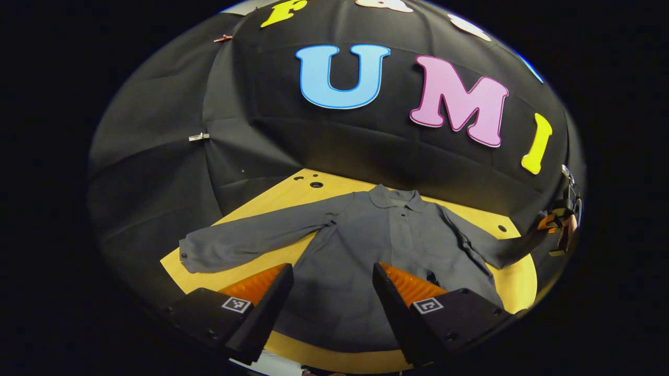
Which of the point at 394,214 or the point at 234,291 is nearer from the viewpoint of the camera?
the point at 234,291

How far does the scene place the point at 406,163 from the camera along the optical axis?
1.879ft

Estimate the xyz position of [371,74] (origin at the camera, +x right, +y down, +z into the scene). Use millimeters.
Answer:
(118, -420, 395)

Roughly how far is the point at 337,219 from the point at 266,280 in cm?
34.8

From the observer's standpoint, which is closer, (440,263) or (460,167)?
(440,263)

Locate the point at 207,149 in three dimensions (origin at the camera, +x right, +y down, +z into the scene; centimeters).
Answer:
(-60.1, -23.0, 60.1)

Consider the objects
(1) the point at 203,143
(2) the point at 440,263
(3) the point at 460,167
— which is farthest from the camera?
(1) the point at 203,143

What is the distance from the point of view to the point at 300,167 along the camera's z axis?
2.645 ft

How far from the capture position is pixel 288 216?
446 millimetres

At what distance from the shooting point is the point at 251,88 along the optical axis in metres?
0.545

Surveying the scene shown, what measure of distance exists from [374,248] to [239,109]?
0.841 m

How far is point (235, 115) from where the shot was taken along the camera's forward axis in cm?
61.6

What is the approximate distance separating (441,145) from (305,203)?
0.506 meters

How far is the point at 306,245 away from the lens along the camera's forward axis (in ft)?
1.217

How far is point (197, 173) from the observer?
0.583 metres

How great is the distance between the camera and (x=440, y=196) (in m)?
0.602

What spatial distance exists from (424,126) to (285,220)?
0.535 metres

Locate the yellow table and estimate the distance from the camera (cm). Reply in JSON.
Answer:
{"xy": [261, 207], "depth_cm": 51.5}
